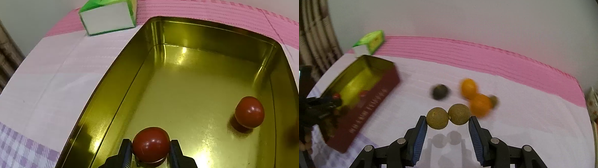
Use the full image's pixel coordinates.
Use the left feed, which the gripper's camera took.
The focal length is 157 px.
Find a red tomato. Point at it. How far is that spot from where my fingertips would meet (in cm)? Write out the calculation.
Where the fingertips would meet: pixel (149, 143), depth ≈ 13.1 cm
Red tomato: pixel (151, 143), depth ≈ 10.7 cm
Forward = object depth - fingertip depth = 10.7 - 13.1 = -2.4 cm
Right of the fingertips ≈ 0.2 cm
Down from the fingertips ≈ -0.6 cm
Distance = √(forward² + right² + down²) = √((-2.4)² + 0.2² + (-0.6)²) = 2.5 cm
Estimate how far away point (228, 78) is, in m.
0.17
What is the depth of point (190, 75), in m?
0.18
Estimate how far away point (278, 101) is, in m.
0.13
